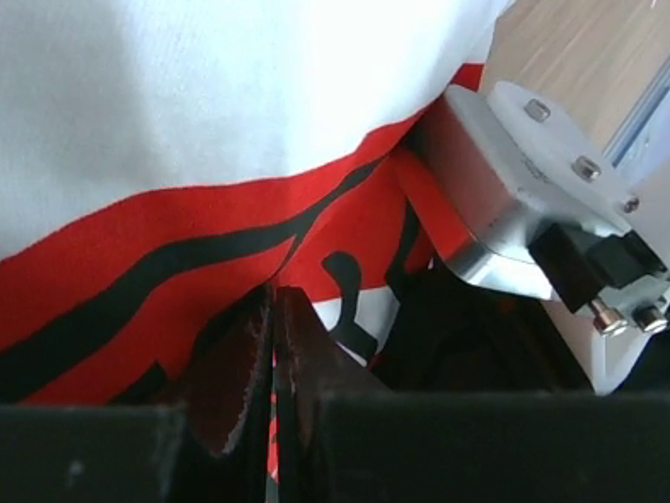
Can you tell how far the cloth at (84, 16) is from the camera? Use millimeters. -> Its depth is about 71 millimeters.
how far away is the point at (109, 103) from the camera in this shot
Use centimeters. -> The depth is 8.1 centimeters.
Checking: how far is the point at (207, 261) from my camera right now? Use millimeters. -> It's roughly 115 millimeters from the lens.
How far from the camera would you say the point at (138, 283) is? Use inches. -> Roughly 4.1 inches from the viewpoint.
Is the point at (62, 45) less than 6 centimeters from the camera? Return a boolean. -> False
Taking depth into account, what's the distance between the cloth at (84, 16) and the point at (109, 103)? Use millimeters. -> They're about 12 millimeters apart.
